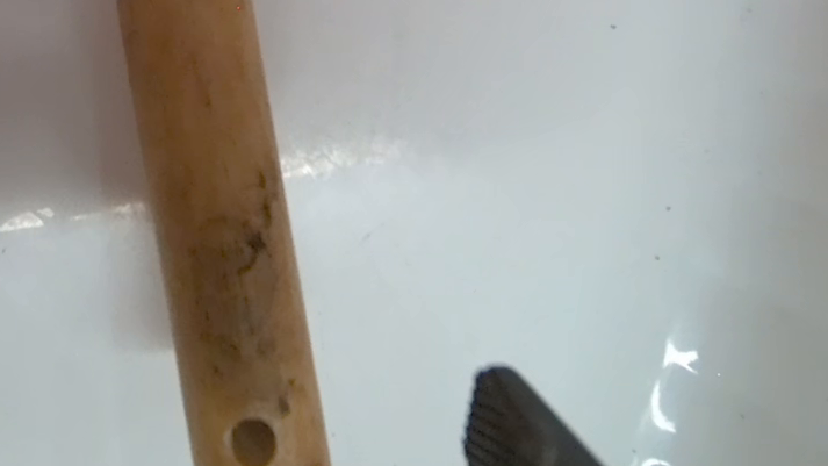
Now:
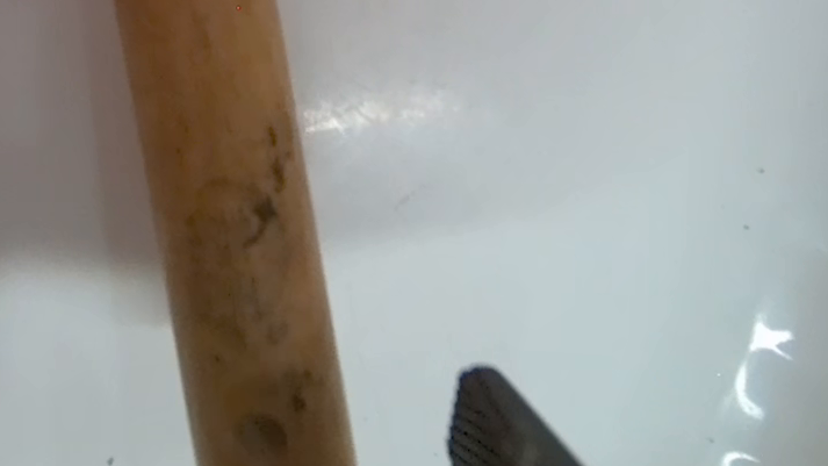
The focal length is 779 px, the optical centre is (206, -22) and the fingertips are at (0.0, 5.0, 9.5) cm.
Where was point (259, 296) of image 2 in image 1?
[251, 316]
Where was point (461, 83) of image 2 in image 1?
[415, 132]
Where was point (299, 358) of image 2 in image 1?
[284, 368]
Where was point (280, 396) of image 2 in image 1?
[269, 402]
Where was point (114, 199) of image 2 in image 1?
[112, 221]
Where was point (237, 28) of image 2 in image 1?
[233, 90]
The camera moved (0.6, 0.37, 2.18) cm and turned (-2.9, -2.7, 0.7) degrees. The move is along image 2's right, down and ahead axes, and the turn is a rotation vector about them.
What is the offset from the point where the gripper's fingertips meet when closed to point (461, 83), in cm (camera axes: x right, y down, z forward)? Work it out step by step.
In image 1: (415, 132)
Lens distortion: small
Without the rotation = (415, 132) rotated by (2.9, 2.7, -0.7) degrees = (455, 90)
Disparity in y = 90 − 83 = 7 px, too small to triangulate
Estimated depth ≈ 13.2 cm
Right of the camera = (x − centre x) × depth ÷ focal length = (461 − 206) × 13.2 ÷ 779 = 4.3 cm
Down from the camera = (y − centre y) × depth ÷ focal length = (83 − (-22)) × 13.2 ÷ 779 = 1.8 cm
From the fingertips = (right, down, depth) − fingertips = (4.3, 1.8, 13.2) − (0.0, 5.0, 9.5) = (4.3, -3.2, 3.7) cm
Between the fingers? no
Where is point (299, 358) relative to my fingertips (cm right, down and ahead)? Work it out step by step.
In image 1: (284, 368)
Lens distortion: small, but non-square pixels can throw off triangulation
Estimated depth ≈ 10.1 cm
Right of the camera ≈ 1.2 cm
Down from the camera ≈ 4.6 cm
From the fingertips = (right, down, depth) − fingertips = (1.2, 4.6, 10.1) − (0.0, 5.0, 9.5) = (1.2, -0.4, 0.6) cm
Between the fingers? maybe
